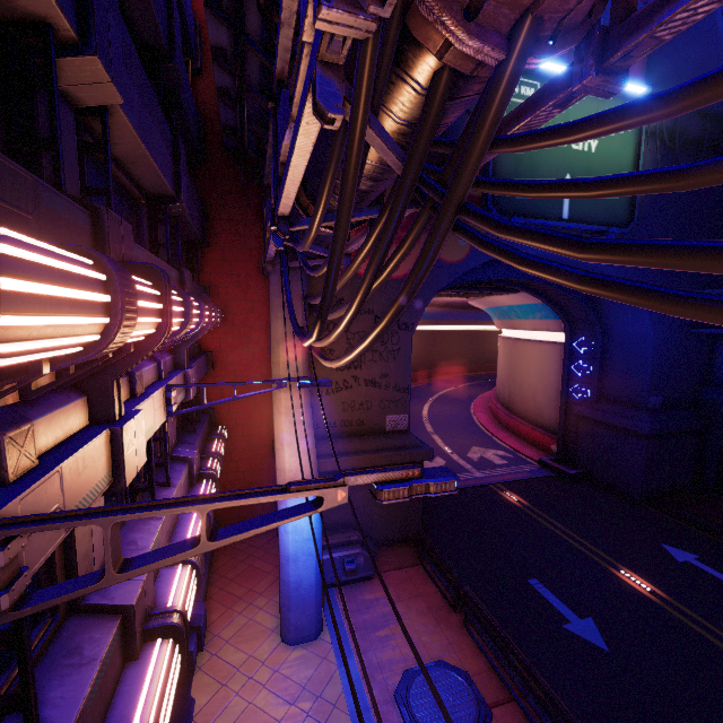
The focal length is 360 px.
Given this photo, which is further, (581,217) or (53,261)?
(581,217)

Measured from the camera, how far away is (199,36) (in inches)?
491

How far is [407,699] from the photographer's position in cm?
848

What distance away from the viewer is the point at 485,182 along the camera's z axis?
330 cm

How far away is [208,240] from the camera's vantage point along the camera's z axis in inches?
537

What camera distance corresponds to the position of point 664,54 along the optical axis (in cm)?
1783

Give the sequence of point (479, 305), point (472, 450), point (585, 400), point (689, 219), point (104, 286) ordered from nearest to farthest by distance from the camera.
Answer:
point (104, 286) < point (689, 219) < point (585, 400) < point (472, 450) < point (479, 305)

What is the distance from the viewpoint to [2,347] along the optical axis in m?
1.68

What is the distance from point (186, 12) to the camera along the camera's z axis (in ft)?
35.3

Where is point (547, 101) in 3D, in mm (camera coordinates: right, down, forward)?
(1545, -2165, 3006)

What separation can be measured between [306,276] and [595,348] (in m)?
18.0

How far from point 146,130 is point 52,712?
7592mm

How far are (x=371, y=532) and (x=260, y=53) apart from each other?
1488cm

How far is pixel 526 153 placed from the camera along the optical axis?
14164mm

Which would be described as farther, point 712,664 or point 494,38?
point 712,664

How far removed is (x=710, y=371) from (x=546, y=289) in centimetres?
958

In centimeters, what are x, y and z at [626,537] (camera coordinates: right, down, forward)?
(1138, 755, 1553)

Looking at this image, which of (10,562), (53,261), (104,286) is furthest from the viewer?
(104,286)

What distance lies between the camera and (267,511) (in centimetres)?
1545

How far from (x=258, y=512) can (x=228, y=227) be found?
11636 mm

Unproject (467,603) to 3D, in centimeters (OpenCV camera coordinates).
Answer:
(344, 790, 1179)

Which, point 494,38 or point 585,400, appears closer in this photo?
point 494,38

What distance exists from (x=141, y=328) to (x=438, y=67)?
11.9ft
